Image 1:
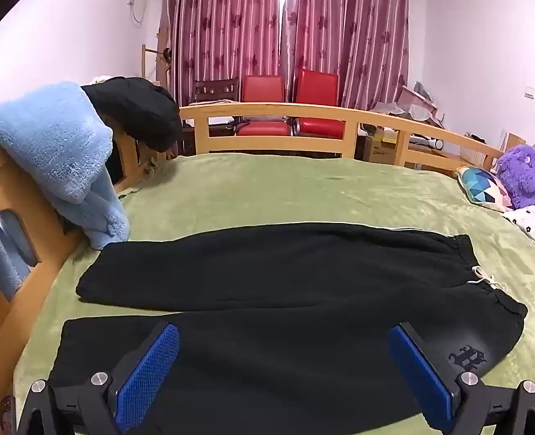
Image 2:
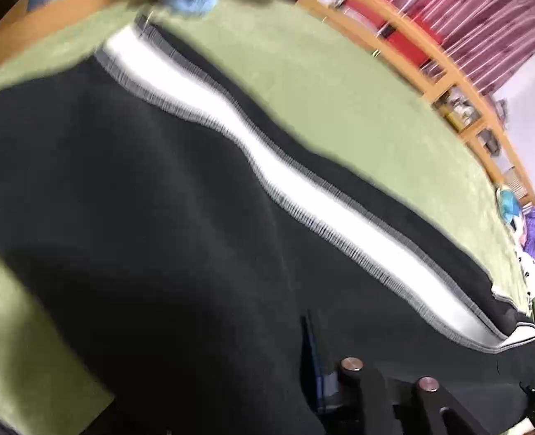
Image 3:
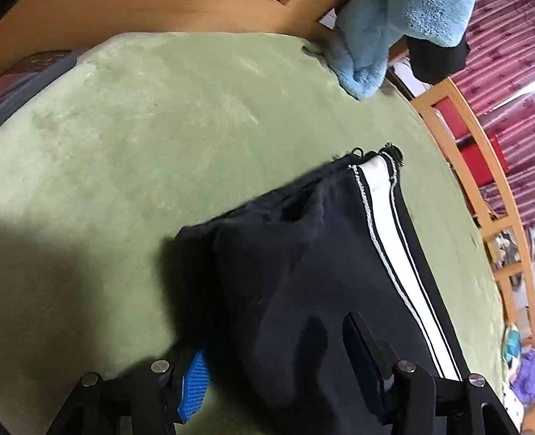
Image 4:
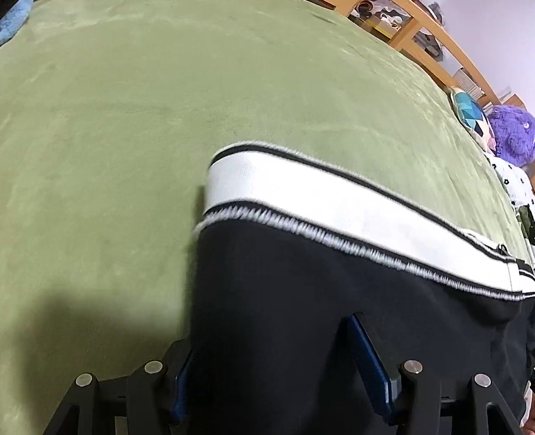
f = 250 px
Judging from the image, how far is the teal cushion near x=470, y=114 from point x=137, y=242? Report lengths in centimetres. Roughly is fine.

122 centimeters

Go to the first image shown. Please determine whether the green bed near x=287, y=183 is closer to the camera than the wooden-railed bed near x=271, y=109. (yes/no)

yes

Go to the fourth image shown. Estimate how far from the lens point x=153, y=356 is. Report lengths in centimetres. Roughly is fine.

9 centimeters

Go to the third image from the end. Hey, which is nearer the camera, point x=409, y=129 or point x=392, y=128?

point x=392, y=128

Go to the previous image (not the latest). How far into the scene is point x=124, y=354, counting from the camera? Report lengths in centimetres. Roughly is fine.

7 centimeters

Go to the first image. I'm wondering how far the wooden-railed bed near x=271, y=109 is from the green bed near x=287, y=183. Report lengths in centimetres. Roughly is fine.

37 centimeters

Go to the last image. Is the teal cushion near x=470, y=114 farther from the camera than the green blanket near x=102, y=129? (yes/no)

yes

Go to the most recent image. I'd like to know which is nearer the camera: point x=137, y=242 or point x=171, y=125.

point x=137, y=242

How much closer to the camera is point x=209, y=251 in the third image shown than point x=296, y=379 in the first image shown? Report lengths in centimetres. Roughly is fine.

18 centimeters

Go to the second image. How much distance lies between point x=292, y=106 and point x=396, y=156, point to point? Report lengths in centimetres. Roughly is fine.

20 centimeters

